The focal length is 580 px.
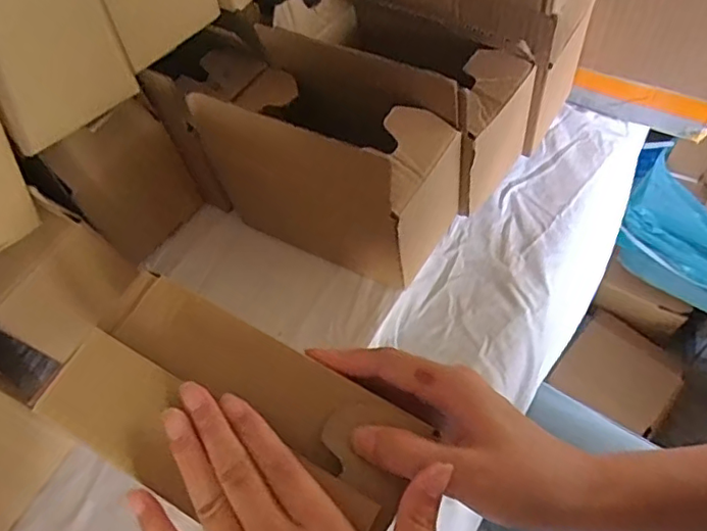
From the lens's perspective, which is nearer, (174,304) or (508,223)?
(174,304)

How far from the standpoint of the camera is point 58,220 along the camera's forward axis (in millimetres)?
418

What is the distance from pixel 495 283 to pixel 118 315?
1.045ft

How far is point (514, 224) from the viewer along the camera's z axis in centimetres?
54.1

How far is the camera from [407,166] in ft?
1.361

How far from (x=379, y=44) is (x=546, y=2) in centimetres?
15.9

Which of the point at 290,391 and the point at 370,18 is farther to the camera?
the point at 370,18

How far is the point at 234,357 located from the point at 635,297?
0.897 m

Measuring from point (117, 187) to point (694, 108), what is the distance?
531 millimetres

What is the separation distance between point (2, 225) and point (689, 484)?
41.7 cm

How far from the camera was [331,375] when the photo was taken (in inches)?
11.93

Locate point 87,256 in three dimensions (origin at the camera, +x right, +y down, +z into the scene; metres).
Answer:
(-0.203, -0.007, 0.446)

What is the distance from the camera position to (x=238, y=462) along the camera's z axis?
0.872ft

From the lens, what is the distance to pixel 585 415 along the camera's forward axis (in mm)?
575

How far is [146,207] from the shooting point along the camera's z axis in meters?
0.524

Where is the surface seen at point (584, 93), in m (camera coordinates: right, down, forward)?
(0.239, -0.178, 0.604)

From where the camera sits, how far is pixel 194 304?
314 millimetres

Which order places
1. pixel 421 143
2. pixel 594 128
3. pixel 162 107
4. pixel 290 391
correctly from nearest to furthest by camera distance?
pixel 290 391
pixel 421 143
pixel 162 107
pixel 594 128

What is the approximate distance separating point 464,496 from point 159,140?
1.275ft

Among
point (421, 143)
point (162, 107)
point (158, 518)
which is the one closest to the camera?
point (158, 518)

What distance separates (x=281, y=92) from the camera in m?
0.470

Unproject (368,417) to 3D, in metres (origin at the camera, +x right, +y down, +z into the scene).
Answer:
(0.008, 0.076, 0.293)

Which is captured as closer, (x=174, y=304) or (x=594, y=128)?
(x=174, y=304)
